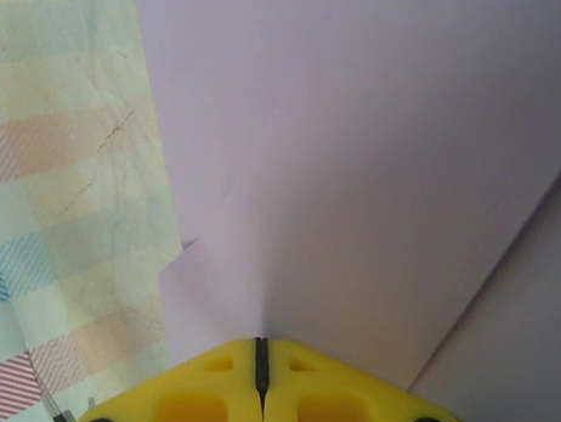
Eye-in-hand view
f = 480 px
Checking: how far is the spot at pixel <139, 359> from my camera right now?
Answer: 18.8 centimeters
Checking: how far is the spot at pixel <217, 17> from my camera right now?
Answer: 7.0 centimeters
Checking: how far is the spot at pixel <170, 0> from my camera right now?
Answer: 7.8 centimeters
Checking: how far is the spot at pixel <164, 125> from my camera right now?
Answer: 9.4 centimeters
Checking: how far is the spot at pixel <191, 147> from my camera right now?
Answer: 8.8 centimeters
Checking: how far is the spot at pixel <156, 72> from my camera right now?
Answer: 8.9 centimeters
